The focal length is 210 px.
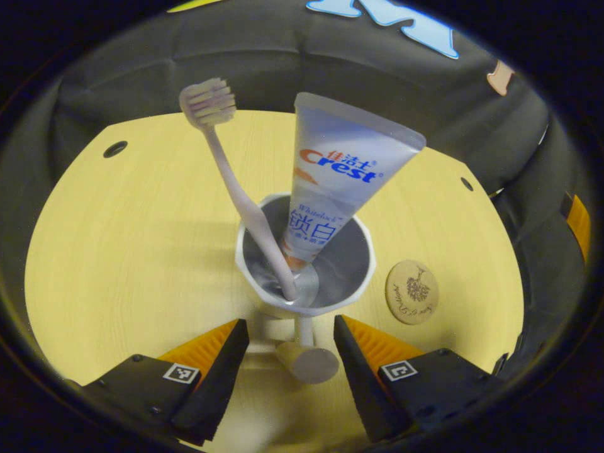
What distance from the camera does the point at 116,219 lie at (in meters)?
0.18

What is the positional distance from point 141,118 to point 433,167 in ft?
2.67

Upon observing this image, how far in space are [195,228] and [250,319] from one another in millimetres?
130

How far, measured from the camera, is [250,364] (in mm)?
145

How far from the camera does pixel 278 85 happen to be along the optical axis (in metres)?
0.36

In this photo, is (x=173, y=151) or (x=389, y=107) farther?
(x=389, y=107)

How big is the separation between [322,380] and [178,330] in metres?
0.15

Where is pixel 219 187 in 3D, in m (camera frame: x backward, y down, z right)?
(-0.252, -0.060, -0.110)

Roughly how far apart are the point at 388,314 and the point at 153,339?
0.872 feet

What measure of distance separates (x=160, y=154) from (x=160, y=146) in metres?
0.03

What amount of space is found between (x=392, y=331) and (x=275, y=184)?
0.890 feet

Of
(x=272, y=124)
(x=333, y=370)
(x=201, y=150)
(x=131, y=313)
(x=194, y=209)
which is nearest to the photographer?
(x=333, y=370)

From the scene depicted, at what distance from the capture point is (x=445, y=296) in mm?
241

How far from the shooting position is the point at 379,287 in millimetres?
225

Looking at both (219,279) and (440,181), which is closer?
(219,279)

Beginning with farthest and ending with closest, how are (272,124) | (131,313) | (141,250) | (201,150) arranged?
(272,124), (201,150), (141,250), (131,313)

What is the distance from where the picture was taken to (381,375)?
6.1cm

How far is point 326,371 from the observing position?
0.07m

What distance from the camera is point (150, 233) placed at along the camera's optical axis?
7.51 inches

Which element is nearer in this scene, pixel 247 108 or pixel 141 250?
pixel 141 250

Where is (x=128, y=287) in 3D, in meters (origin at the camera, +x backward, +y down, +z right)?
(-0.149, 0.074, -0.188)

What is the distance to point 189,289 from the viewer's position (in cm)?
17.1

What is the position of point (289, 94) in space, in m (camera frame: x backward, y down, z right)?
(-0.390, -0.363, -0.022)
